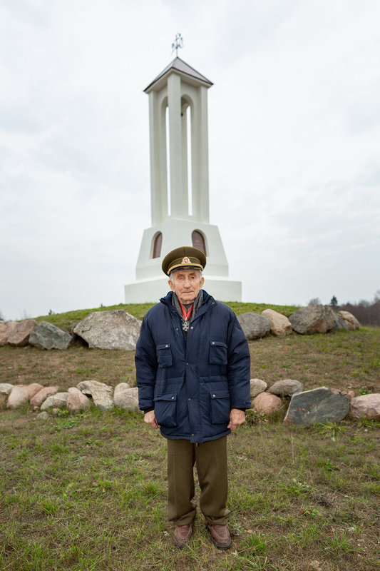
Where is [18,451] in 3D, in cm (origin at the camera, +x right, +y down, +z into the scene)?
(-199, 192, 417)

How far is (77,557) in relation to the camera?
2.44 metres

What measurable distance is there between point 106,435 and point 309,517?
2.65m

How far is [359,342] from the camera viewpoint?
27.7 ft

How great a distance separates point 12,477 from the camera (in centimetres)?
353

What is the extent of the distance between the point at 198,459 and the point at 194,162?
52.9ft

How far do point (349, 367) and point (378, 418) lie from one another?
6.63ft

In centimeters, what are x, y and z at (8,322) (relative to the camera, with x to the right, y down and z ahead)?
(-529, 109, 1052)

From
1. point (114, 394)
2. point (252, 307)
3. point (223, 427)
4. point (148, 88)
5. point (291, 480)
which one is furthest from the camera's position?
point (148, 88)

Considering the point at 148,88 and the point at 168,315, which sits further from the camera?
the point at 148,88

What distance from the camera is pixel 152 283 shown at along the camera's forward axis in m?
14.9

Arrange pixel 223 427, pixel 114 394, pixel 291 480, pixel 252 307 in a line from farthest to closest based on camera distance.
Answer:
pixel 252 307
pixel 114 394
pixel 291 480
pixel 223 427

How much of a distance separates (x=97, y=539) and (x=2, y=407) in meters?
4.25

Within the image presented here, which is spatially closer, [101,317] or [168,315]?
[168,315]

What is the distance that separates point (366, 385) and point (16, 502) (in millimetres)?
5107

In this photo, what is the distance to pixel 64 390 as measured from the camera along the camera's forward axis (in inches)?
252

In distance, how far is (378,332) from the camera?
10102 mm

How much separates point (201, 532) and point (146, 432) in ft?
6.79

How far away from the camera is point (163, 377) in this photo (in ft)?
8.14

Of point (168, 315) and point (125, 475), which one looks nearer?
point (168, 315)

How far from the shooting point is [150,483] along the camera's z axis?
3236 millimetres

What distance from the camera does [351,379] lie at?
607 centimetres

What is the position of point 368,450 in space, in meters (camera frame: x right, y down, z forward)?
(1.97, 1.81, 3.96)
